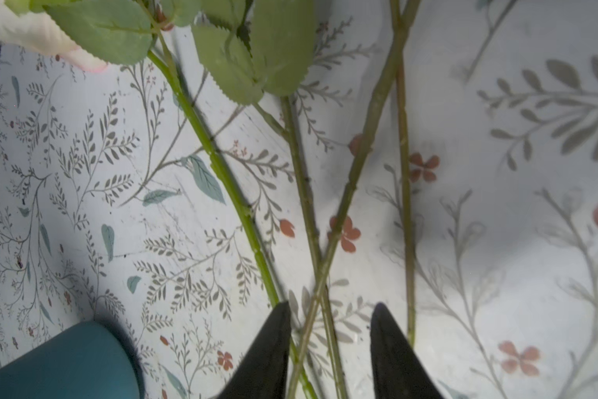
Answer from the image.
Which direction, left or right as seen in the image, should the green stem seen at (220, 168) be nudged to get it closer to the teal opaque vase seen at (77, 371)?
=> left
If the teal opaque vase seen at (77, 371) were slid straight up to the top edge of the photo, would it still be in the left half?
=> yes
